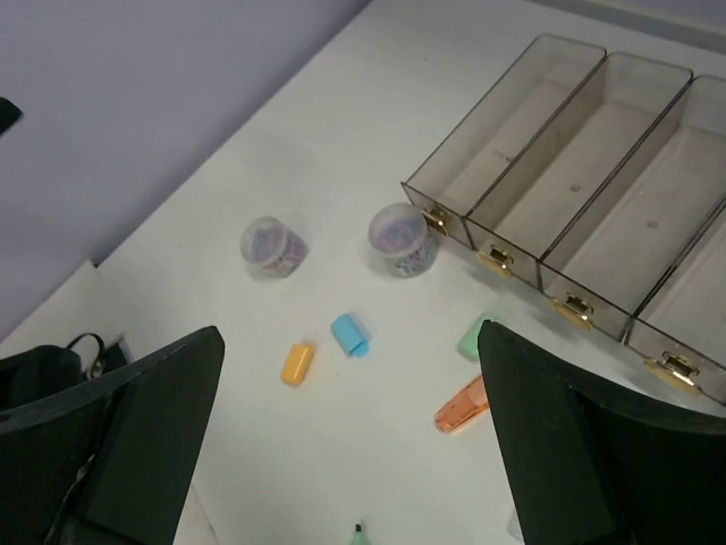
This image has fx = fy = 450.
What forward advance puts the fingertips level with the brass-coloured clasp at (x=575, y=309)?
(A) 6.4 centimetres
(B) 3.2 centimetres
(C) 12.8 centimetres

(C) 12.8 centimetres

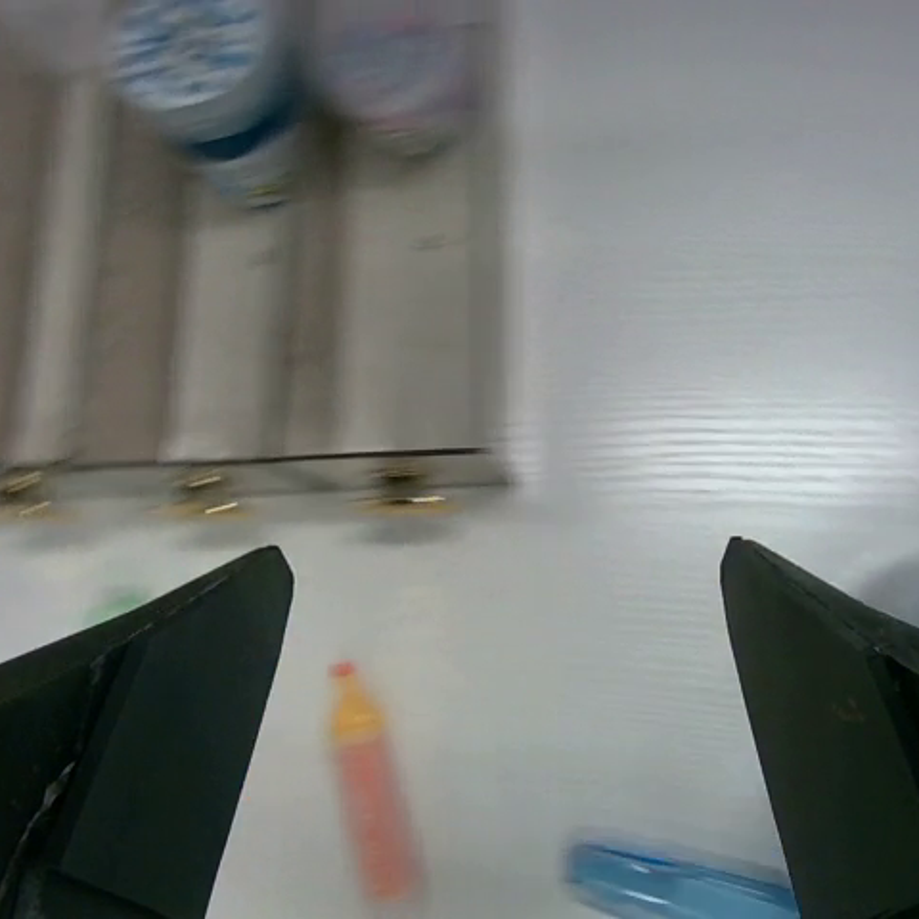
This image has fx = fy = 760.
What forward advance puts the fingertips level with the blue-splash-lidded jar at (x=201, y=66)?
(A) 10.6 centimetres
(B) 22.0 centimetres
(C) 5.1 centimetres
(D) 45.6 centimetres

(B) 22.0 centimetres

